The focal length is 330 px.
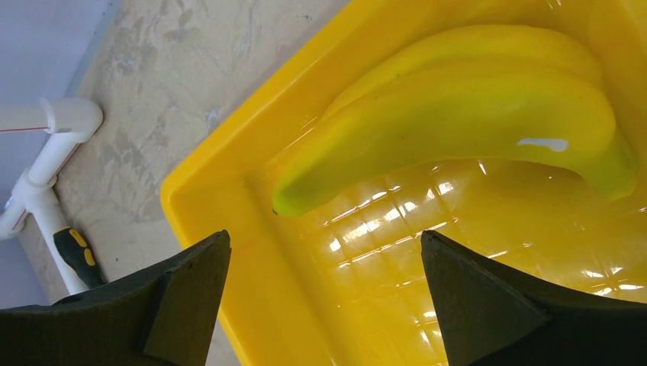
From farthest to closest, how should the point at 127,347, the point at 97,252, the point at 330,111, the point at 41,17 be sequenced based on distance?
the point at 97,252 → the point at 41,17 → the point at 330,111 → the point at 127,347

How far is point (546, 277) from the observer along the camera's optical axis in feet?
0.542

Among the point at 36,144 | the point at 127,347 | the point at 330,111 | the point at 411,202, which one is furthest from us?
the point at 36,144

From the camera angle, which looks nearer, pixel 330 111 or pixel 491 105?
pixel 491 105

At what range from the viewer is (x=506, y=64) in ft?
0.353

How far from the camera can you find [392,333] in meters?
0.222

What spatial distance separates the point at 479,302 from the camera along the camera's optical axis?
0.317ft

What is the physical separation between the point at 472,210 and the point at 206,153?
0.485ft

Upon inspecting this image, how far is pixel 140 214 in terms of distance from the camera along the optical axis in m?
0.352

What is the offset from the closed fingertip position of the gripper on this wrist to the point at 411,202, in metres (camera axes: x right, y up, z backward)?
(0.050, 0.018, -0.045)

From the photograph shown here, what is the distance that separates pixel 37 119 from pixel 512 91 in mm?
375

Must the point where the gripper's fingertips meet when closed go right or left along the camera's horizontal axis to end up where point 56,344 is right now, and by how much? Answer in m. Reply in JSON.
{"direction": "left", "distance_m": 0.045}

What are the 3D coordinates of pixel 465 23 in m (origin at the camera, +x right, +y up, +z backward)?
(0.064, 0.077, -0.154)

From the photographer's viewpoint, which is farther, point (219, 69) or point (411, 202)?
point (219, 69)

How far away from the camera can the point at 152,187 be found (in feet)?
1.079

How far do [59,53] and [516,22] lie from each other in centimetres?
43.2

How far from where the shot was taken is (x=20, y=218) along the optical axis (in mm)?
500

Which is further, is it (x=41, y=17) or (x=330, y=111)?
(x=41, y=17)

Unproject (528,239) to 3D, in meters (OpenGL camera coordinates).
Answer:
(0.100, -0.026, -0.166)

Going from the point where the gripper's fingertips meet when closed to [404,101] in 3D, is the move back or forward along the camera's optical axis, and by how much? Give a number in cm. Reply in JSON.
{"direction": "back", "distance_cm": 3.2}

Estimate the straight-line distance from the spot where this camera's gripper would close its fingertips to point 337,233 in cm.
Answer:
7.8

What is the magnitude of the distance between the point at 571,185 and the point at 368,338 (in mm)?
159

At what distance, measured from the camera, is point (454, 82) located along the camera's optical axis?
0.109m

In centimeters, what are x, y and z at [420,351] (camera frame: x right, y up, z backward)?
(5.9, -10.7, -21.4)

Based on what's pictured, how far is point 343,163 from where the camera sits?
141 mm

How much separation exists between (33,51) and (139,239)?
0.720ft

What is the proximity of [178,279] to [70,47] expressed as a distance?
1.263ft
